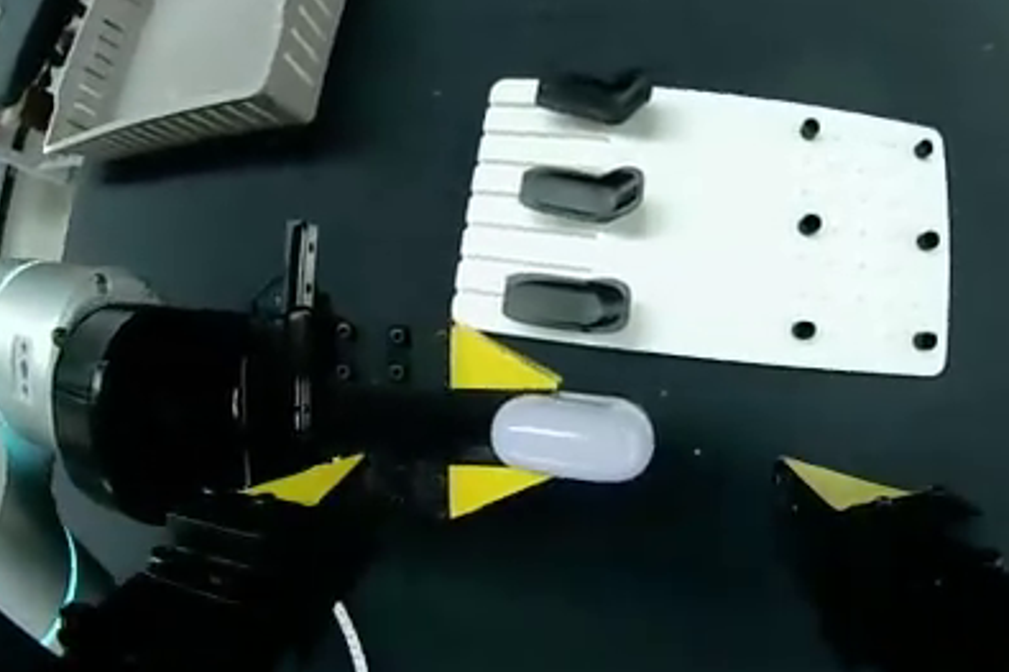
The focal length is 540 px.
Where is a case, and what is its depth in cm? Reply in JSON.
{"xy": [570, 440], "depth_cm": 15.0}
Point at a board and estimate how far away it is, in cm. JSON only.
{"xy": [770, 241], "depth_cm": 29.6}
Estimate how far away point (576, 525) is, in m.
0.291
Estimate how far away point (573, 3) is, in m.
0.348
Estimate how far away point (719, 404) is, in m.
0.293
